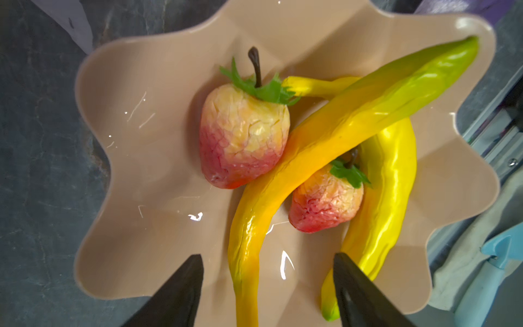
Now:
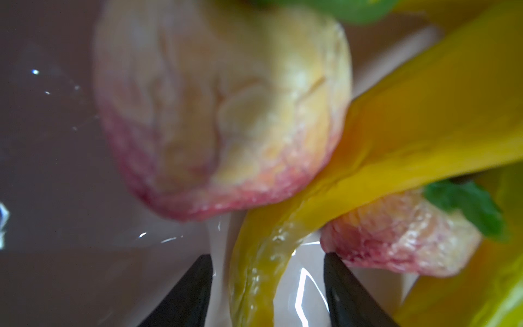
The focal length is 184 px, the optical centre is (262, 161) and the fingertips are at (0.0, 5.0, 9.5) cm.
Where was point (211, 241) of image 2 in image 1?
[217, 221]
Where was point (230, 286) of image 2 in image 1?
[230, 246]
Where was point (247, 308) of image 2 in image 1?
[243, 253]
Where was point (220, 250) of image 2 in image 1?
[221, 226]
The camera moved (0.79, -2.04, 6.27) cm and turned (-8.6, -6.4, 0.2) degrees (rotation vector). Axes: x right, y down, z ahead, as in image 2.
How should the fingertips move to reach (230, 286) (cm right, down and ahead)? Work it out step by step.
Match in image 1: (230, 246)
Lens distortion: small
With the camera's turn undone = (230, 246) rotated by (8.6, 6.4, -0.2) degrees = (252, 214)
Shift in y = 214 − 286 = -72 px
Pixels from centre = 214 − 161 = 53 px
Depth = (focal length × move down − pixels from centre × move ahead) ÷ shift = (184 × (-2.04) − 53 × 6.27) ÷ (-72) = (-375.36 − 332.31) ÷ (-72) = -707.67 ÷ (-72) = 9.8 cm
Right of the camera ≈ -1.7 cm
Down from the camera ≈ 6.3 cm
Offset = (right, down, depth) − fingertips = (-1.7, 6.3, 9.8) − (0.0, 5.0, 9.5) = (-1.7, 1.3, 0.3) cm
If I closed now, would that point be between the fingertips? maybe
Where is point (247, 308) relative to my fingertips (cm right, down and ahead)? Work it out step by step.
Match in image 1: (243, 253)
Lens distortion: small
With the camera's turn undone = (243, 253) rotated by (8.6, 6.4, -0.2) degrees = (264, 220)
Shift in y = 220 − 308 = -88 px
Pixels from centre = 220 − 161 = 59 px
Depth = (focal length × move down − pixels from centre × move ahead) ÷ shift = (184 × (-2.04) − 59 × 6.27) ÷ (-88) = (-375.36 − 369.93) ÷ (-88) = -745.29 ÷ (-88) = 8.5 cm
Right of the camera ≈ -0.7 cm
Down from the camera ≈ 6.3 cm
Offset = (right, down, depth) − fingertips = (-0.7, 6.3, 8.5) − (0.0, 5.0, 9.5) = (-0.7, 1.3, -1.0) cm
If I closed now, would that point be between the fingertips? yes
